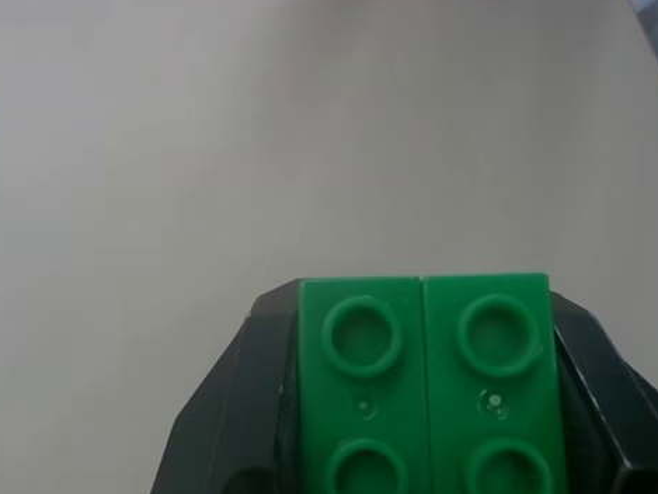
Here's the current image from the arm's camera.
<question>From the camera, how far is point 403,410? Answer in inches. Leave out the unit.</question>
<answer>2.7</answer>
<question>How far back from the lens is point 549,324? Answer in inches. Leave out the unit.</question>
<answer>2.8</answer>
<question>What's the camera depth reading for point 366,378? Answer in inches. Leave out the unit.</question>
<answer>2.8</answer>
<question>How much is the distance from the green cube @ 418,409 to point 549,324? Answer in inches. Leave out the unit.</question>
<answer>0.8</answer>
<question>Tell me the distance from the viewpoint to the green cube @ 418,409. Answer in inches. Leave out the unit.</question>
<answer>2.7</answer>
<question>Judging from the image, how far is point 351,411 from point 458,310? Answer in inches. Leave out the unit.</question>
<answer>0.7</answer>
